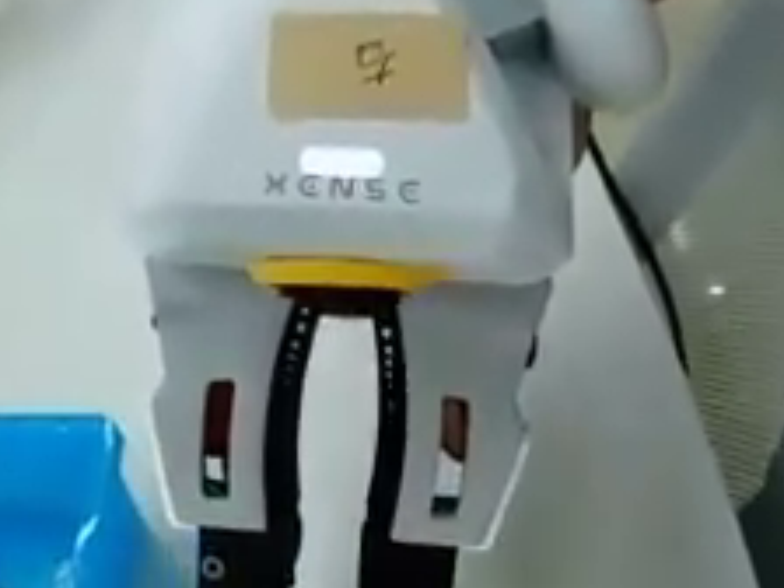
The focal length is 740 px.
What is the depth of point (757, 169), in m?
0.311
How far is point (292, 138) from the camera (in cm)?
9.1
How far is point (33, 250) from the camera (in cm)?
38.1
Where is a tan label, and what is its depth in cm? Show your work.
Pixel: (334, 64)
Opposite edges: (271, 68), (467, 68)
Apparent size = 467 − 271 = 196 px
True size ≈ 2.5 cm
Distance = focal length × true size / apparent size = 740 × 2.5 / 196 = 9.4 cm
